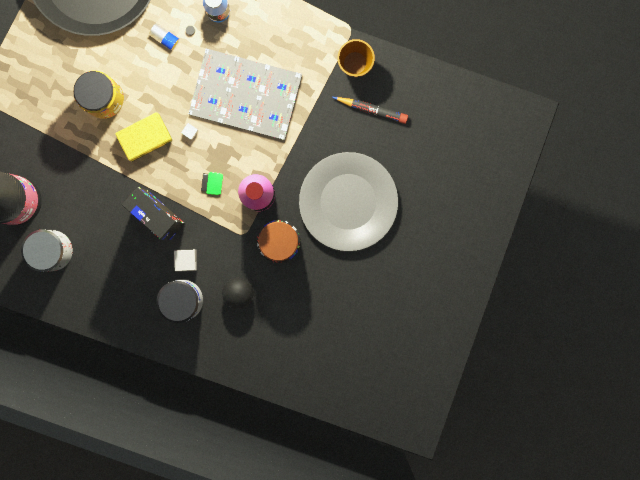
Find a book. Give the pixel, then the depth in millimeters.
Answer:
(245, 94), 2870 millimeters

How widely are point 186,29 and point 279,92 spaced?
0.667 feet

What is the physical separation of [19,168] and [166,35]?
36.1 cm

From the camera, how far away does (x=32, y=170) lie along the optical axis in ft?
9.455

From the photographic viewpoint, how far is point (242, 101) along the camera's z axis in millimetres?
2870

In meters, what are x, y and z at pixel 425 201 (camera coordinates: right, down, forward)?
(0.192, -0.070, 2.881)

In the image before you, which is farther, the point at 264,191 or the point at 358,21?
the point at 358,21

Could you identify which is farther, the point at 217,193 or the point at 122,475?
the point at 122,475

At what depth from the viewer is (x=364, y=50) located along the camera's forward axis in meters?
2.843

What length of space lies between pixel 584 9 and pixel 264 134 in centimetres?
103.6

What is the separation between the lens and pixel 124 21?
2.852 metres

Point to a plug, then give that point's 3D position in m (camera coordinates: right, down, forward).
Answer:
[212,183], at (-0.195, -0.102, 2.871)

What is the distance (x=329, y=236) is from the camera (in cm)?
286.8

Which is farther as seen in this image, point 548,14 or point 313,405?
point 548,14

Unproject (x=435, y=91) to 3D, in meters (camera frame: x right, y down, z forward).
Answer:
(0.210, -0.270, 2.883)

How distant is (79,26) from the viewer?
286.1 centimetres

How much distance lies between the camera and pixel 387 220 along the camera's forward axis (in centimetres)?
286.6

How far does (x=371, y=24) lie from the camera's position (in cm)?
357.2

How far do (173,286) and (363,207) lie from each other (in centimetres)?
37.8
